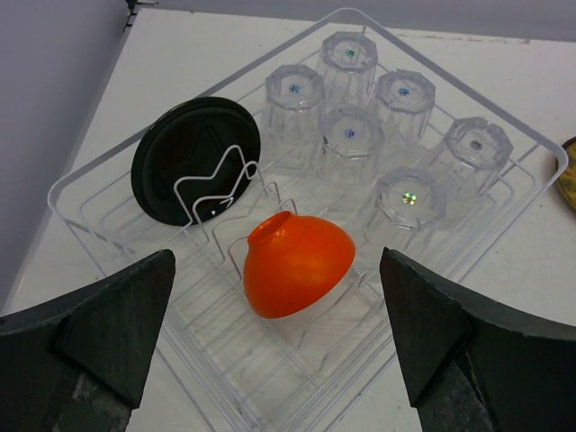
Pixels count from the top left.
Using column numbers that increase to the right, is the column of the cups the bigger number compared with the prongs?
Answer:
Yes.
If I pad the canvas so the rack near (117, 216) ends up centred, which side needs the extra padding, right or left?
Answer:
Left.
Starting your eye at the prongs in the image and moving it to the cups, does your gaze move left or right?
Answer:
Right.
